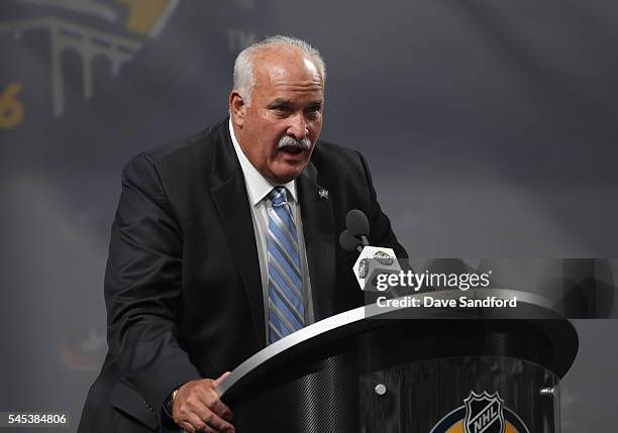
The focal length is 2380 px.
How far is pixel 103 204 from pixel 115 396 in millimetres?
2995

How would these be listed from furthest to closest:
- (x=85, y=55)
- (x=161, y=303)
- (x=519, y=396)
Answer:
(x=85, y=55), (x=161, y=303), (x=519, y=396)

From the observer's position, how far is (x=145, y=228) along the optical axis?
18.1 feet

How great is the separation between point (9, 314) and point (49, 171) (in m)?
0.53

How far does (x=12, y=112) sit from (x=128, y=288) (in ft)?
10.6

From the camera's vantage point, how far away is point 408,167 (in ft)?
28.2

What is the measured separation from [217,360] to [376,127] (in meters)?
3.19

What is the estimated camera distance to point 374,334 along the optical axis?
426cm

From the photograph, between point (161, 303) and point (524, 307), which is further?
point (161, 303)

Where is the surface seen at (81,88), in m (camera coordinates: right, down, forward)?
(-0.81, -0.45, 8.44)

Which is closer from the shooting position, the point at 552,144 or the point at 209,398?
the point at 209,398

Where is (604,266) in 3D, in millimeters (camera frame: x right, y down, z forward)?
(784, 134, 6328)

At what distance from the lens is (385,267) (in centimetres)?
491

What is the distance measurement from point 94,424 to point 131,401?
0.97 ft

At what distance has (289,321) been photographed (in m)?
5.57

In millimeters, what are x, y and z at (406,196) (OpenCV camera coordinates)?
(351, -73, 8594)

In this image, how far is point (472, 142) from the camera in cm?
859

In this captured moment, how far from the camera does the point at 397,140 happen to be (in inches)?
339

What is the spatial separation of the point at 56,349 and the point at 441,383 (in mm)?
4329

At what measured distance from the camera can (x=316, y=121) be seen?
584cm

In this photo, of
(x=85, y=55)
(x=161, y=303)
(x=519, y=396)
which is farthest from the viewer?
(x=85, y=55)

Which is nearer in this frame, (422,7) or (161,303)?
(161,303)

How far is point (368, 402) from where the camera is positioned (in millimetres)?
4250
